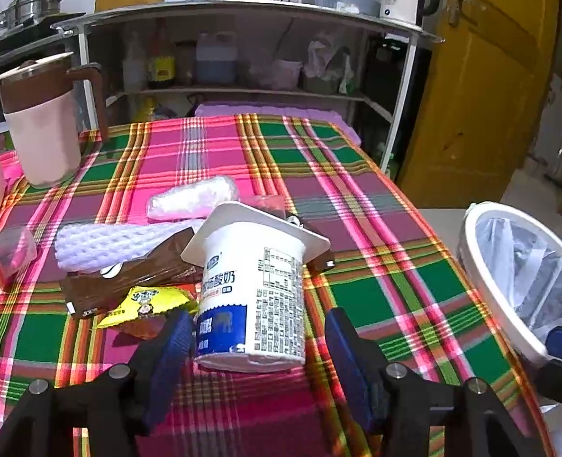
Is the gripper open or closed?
Open
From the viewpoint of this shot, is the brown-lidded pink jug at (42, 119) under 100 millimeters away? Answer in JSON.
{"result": false}
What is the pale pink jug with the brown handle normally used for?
It is used for holding and pouring drinks.
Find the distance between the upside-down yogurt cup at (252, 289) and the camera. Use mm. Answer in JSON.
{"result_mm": 115}
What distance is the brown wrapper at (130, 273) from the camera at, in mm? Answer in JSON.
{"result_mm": 144}
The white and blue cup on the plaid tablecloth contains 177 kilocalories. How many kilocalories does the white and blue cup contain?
177 kilocalories
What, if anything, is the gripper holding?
Nothing
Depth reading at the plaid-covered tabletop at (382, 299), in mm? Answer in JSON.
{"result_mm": 184}
